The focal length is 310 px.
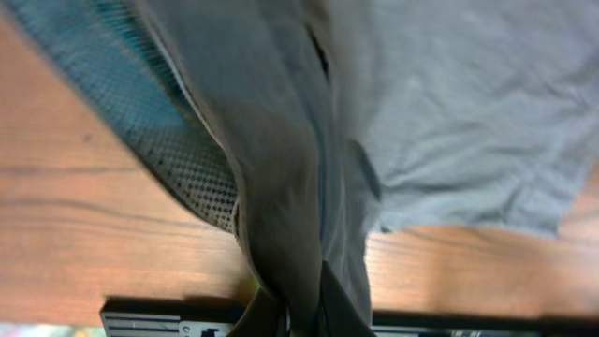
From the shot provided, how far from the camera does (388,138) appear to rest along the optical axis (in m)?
0.308

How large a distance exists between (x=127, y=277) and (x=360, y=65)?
0.379 metres

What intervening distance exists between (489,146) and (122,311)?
491 mm

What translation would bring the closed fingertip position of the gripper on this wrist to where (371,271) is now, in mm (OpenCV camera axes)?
(90, 96, 292)

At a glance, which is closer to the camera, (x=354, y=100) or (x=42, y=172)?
(x=354, y=100)

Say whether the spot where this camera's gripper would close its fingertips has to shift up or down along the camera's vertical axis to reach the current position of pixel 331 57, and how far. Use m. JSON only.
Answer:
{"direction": "up", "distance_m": 0.132}

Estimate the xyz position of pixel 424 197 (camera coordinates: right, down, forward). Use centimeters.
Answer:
(13.7, 3.1, 33.9)

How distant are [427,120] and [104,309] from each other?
1.539 ft

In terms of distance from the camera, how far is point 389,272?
15.34 inches

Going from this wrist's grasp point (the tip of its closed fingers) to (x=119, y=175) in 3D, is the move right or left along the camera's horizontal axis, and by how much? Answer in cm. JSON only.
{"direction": "left", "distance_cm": 19.4}

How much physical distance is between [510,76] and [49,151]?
1.516ft

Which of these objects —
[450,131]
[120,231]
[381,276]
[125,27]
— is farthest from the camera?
[381,276]

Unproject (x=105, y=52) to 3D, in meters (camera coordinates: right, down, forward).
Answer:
(-0.171, -0.101, 0.262)

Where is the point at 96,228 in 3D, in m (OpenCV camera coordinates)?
(-0.240, 0.070, 0.353)

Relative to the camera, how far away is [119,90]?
0.892ft

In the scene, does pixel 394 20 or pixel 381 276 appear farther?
pixel 381 276

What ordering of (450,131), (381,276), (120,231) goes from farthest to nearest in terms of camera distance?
(381,276) > (120,231) > (450,131)

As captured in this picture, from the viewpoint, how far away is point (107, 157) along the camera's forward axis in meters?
0.313

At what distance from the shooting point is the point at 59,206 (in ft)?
1.112

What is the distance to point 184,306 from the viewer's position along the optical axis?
1.341ft

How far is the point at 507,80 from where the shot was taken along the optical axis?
0.285m

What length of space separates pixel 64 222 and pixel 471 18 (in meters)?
0.472

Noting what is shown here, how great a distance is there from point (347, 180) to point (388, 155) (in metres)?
0.050

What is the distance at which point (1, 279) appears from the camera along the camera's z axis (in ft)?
1.269

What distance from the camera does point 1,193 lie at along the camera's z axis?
0.330 meters

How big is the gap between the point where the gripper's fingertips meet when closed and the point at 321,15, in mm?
228
